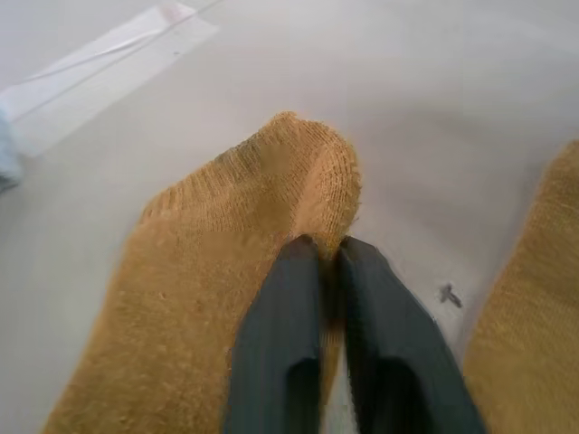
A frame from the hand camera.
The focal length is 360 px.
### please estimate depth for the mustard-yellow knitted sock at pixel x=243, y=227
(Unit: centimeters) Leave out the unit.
12.2

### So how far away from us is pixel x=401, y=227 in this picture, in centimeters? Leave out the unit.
14.0

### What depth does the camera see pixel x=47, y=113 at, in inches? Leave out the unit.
7.5

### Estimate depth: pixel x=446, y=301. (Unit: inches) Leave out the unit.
4.8

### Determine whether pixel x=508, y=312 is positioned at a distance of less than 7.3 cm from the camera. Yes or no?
No

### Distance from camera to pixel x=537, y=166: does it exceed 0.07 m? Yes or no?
Yes

